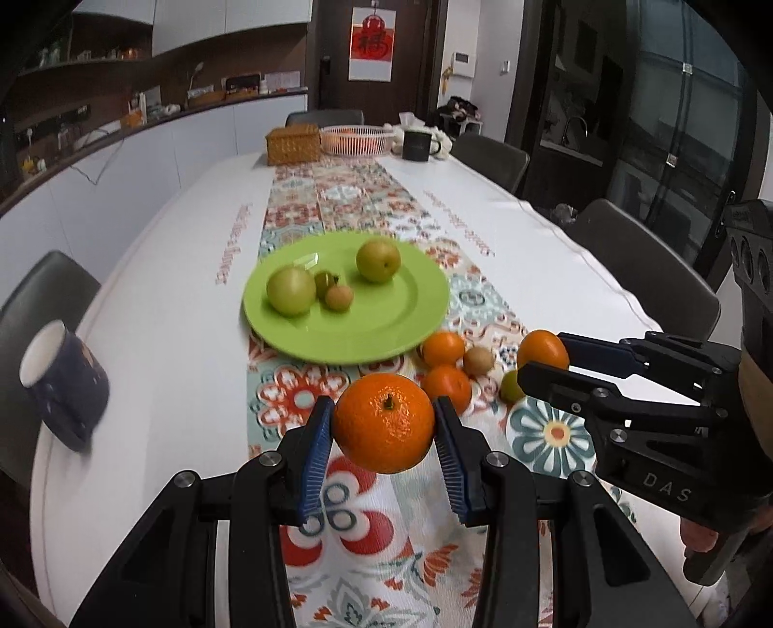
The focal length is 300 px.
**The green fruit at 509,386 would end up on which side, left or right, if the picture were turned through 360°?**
right

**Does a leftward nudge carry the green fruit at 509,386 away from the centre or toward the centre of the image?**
toward the centre

